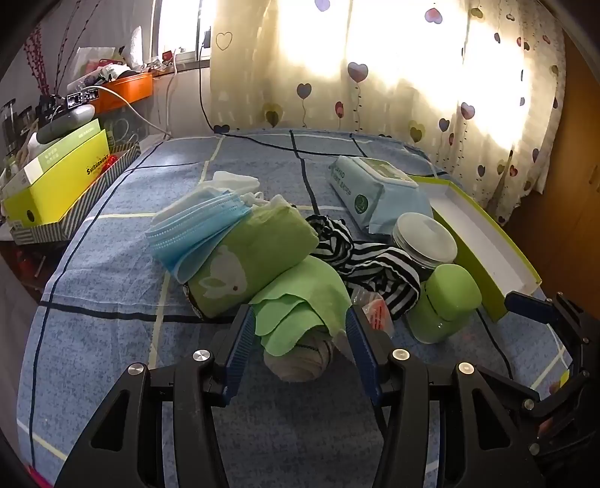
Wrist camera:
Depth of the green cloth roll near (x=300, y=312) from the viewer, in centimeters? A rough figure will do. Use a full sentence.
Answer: From where the picture was taken, the green cloth roll near (x=300, y=312) is about 13 centimeters away.
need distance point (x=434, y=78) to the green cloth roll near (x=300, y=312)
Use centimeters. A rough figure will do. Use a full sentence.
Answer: Measured point to point, point (x=434, y=78) and the green cloth roll near (x=300, y=312) are 79 centimeters apart.
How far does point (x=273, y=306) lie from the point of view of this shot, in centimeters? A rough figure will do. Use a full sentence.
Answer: Point (x=273, y=306) lies at roughly 15 centimeters from the camera.
